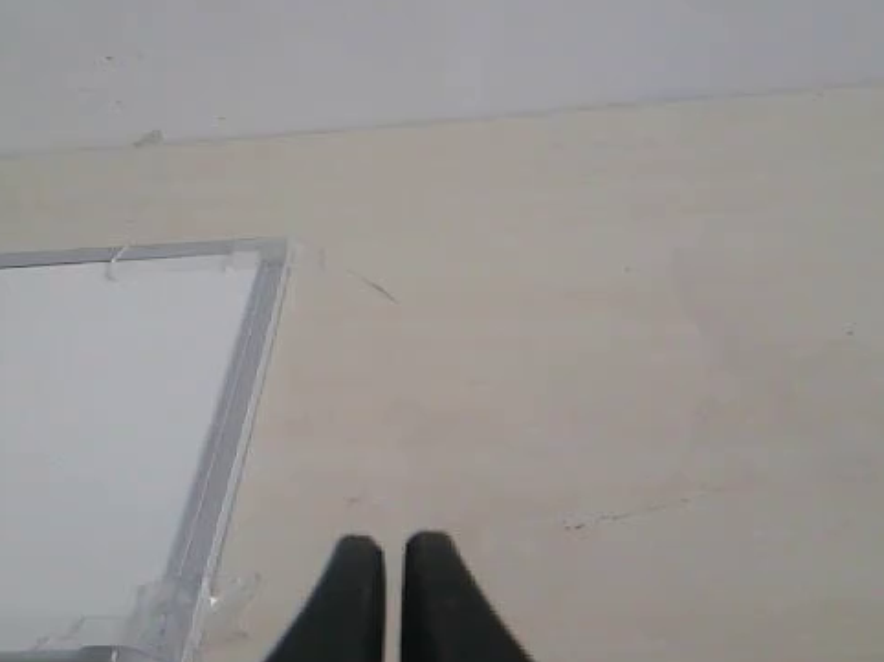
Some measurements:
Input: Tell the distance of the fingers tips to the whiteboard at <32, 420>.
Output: Approx. 34.3 centimetres.
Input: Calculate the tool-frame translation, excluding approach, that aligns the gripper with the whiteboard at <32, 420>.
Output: Left by 16.5 centimetres and down by 10.2 centimetres.
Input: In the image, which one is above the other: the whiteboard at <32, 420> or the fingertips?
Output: The whiteboard at <32, 420>.
